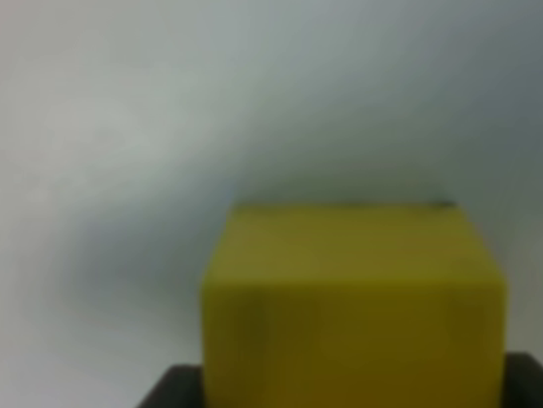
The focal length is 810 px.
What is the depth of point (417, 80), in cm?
13.8
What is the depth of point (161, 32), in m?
0.14
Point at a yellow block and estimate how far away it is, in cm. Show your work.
Location: (355, 320)
Edges: (203, 363), (502, 363)
Size in pixels = 502 - 203 = 299 px
True size ~ 4.2 cm
Depth = focal length * true size / size in pixels = 810 * 4.2 / 299 = 11.4 cm
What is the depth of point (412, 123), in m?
0.14
